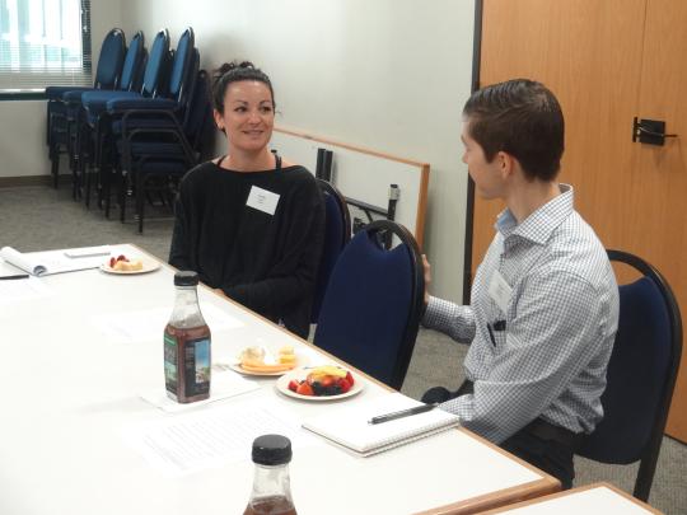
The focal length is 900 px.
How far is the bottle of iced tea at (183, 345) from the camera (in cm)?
153.9
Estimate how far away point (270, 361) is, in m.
1.762
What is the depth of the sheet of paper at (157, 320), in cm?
205.7
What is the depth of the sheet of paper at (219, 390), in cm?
163.6
